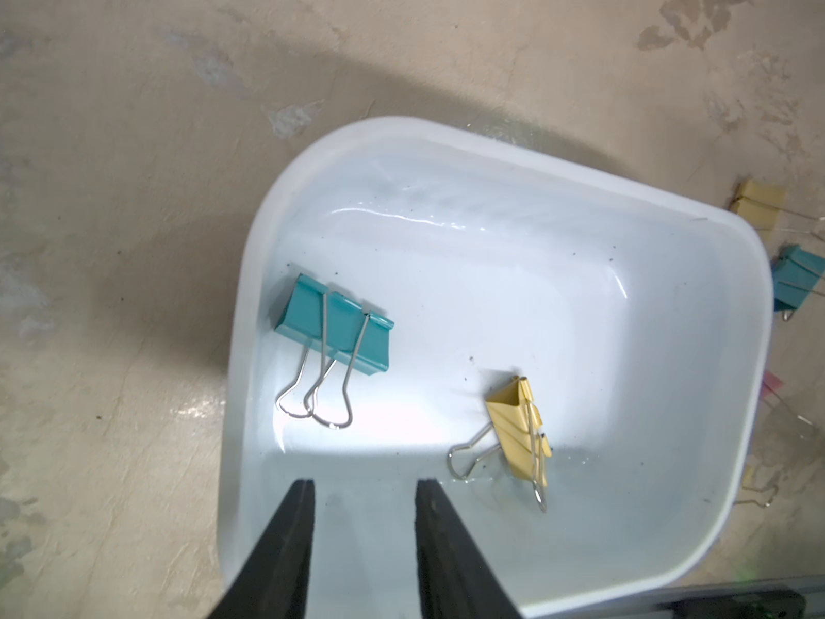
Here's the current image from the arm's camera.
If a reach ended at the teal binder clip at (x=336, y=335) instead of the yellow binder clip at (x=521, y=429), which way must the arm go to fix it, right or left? right
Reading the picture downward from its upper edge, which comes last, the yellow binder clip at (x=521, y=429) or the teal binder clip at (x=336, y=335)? the yellow binder clip
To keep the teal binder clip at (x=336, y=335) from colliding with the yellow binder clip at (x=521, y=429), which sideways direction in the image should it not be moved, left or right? right
